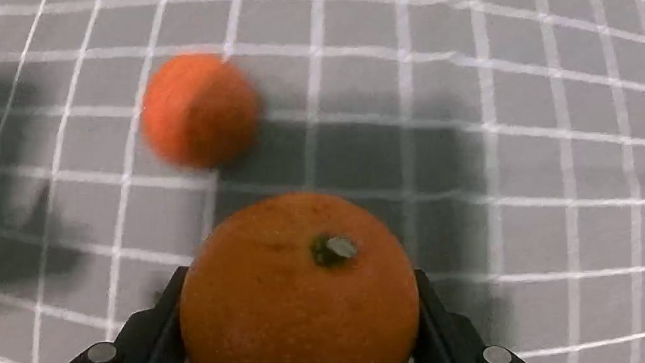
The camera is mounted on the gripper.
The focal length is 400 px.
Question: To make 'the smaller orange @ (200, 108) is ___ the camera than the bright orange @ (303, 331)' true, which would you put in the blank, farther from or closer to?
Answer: farther from

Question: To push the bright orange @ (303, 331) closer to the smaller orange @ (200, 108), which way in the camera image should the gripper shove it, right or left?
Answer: left

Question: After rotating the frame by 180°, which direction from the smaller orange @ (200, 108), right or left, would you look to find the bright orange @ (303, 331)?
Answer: left

